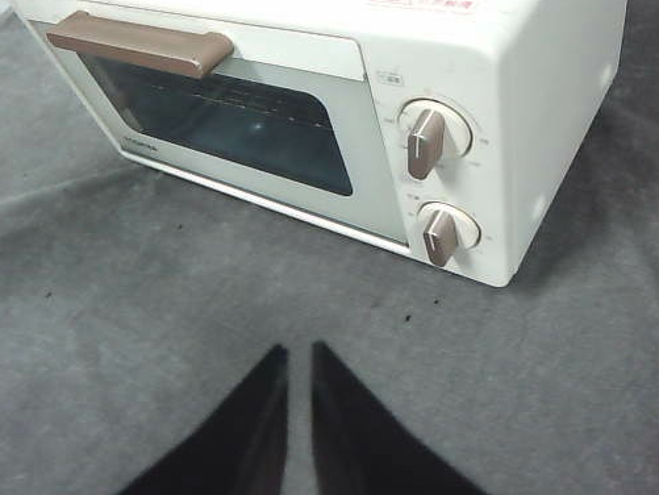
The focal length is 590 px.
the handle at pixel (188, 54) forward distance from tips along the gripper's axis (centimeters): 20.5
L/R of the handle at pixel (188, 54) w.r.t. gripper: left
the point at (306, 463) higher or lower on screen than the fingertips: lower
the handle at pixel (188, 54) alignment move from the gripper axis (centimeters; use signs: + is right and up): (-5.5, 4.2)
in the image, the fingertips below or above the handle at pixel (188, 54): below
